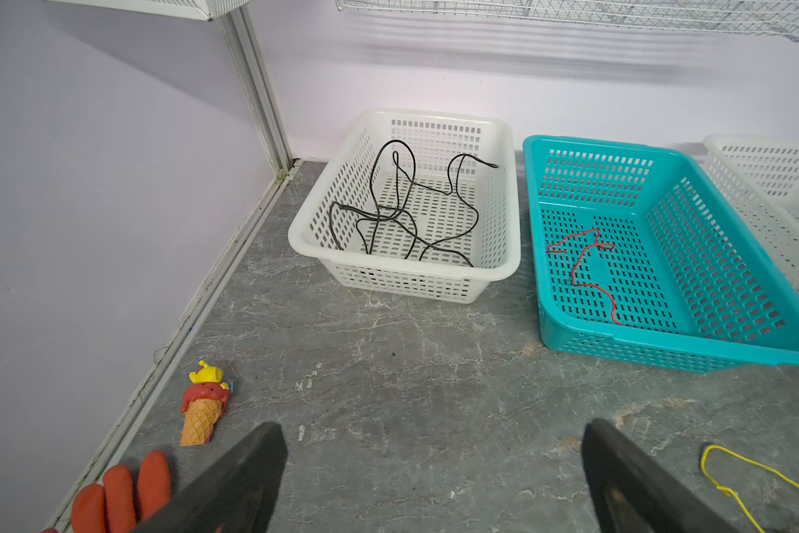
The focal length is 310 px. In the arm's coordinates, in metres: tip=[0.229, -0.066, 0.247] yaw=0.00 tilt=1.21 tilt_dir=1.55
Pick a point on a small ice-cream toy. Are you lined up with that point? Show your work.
Small ice-cream toy: at (206, 397)
Spot straight below the gripper: (412, 525)
Gap right in the image ≈ -0.206 m
Gap up in the image ≈ 0.093 m
Image right, in the arm's axes = (cos(yaw), sin(yaw)) = (cos(0.00), sin(0.00)) = (1.000, 0.000)
Image up, in the arm's axes = (-sin(yaw), cos(yaw)) = (0.000, 1.000)
Move = gap right · image right + gap up · image up = -0.206 · (1.000, 0.000) + 0.093 · (0.000, 1.000) = (-0.206, 0.093) m
Goal = tip + move = (0.229, -0.066) + (-0.206, 0.093) = (0.023, 0.027) m
Length of the move = √((-0.206)² + 0.093²) = 0.226 m
Lined up (within 0.02 m)? 0.226 ≥ 0.02, so no
